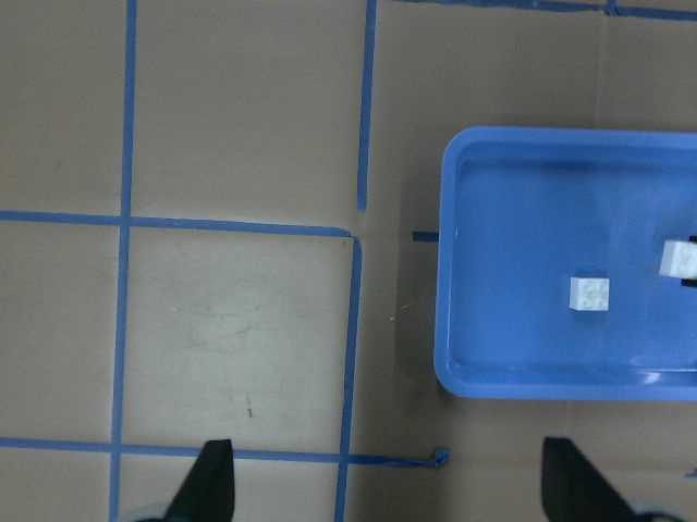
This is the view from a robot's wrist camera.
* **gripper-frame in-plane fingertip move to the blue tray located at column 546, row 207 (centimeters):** 19 right, 7 up
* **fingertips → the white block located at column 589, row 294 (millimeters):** 427
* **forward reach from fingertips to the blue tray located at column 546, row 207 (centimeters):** 39
